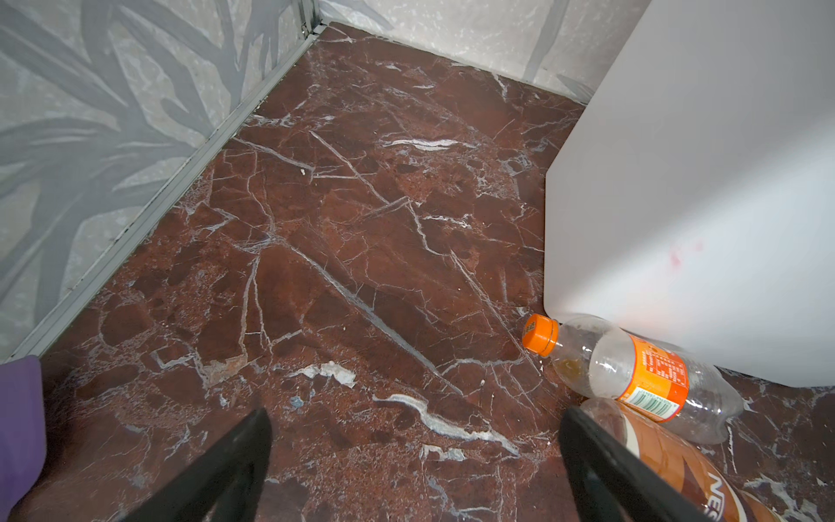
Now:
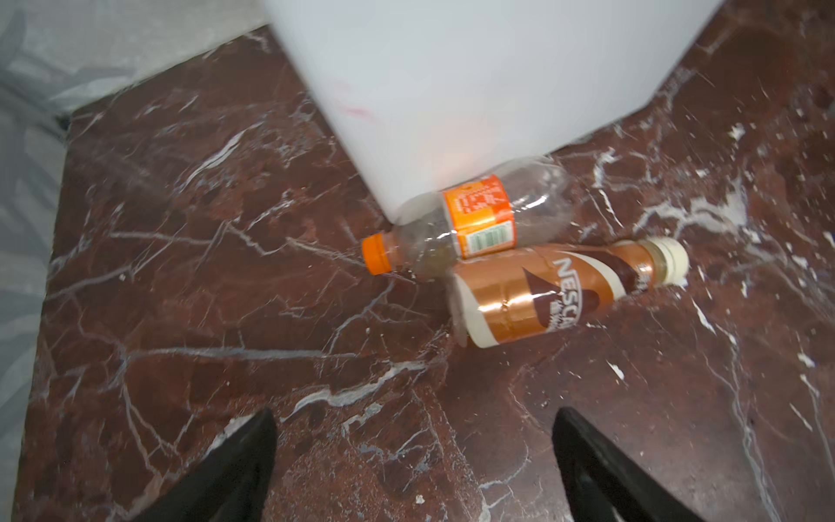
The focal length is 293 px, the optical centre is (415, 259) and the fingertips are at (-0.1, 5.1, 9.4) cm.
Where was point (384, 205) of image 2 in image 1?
[560, 298]
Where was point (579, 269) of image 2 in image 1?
[726, 496]
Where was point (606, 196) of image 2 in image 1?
[732, 435]
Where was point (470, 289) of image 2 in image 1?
[636, 440]
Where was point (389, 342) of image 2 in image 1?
[496, 408]
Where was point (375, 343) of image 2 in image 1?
[484, 398]
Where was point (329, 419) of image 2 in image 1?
[414, 431]
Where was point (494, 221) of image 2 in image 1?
[666, 394]
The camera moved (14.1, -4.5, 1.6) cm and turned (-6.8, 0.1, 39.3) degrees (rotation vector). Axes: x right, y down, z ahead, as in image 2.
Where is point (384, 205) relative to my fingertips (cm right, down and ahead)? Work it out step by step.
Same point in image 1: (560, 298)
Lens distortion: small
Corrected for the turn = (560, 298) rotated by (6.8, -0.1, -39.3) degrees = (541, 164)
Shift in x = 541 - 384 = 157 px
Pixels from centre = 541 - 415 = 126 px
Depth = (focal length * move right - pixels from centre * move ahead) / shift = (293 * 14.1 - 126 * 1.6) / 157 = (4131.3 - 201.6) / 157 = 3929.7 / 157 = 25.0 cm
Right of the camera ~ -2.7 cm
Down from the camera ~ -4.4 cm
From the fingertips = (right, down, depth) - fingertips = (-2.7, -4.4, 25.0) - (-0.1, 5.1, 9.4) = (-2.6, -9.5, 15.6) cm
If I closed now, would that point be between the fingertips? no
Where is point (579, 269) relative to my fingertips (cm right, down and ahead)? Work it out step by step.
Same point in image 1: (726, 496)
Lens distortion: small
Corrected for the turn = (726, 496) rotated by (6.8, -0.1, -39.3) degrees = (778, 214)
Shift in x = 778 - 579 = 199 px
Pixels from centre = 778 - 415 = 363 px
Depth = (focal length * move right - pixels from centre * move ahead) / shift = (293 * 14.1 - 363 * 1.6) / 199 = (4131.3 - 580.8) / 199 = 3550.5 / 199 = 17.8 cm
Right of the camera = (x - centre x) * depth / focal length = (579 - 415) * 17.8 / 293 = 10.0 cm
Down from the camera = (y - centre y) * depth / focal length = (269 - 259) * 17.8 / 293 = 0.6 cm
From the fingertips = (right, down, depth) - fingertips = (10.0, 0.6, 17.8) - (-0.1, 5.1, 9.4) = (10.1, -4.5, 8.4) cm
If I closed now, would that point be between the fingertips? no
